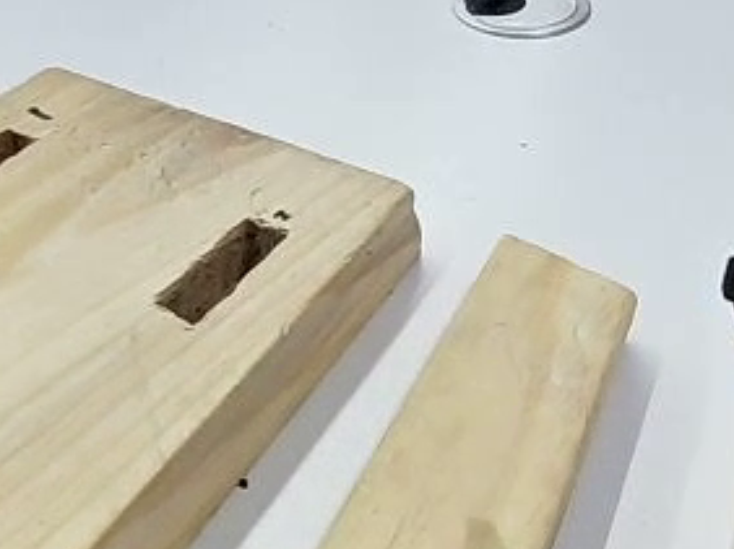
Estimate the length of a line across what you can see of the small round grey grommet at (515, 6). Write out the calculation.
True size ≈ 5.6 cm
Opposite edges: (456, 6), (589, 6)
Size in pixels = 589 - 456 = 133 px
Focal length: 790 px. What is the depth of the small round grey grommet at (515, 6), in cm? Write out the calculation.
Distance = focal length · true size / size in pixels = 790 · 5.6 / 133 = 33.3 cm
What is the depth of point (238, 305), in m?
0.176
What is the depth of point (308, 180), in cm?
21.0
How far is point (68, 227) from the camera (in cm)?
19.9
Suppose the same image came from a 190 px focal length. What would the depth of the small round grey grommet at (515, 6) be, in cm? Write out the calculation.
Distance = focal length · true size / size in pixels = 190 · 5.6 / 133 = 8.0 cm
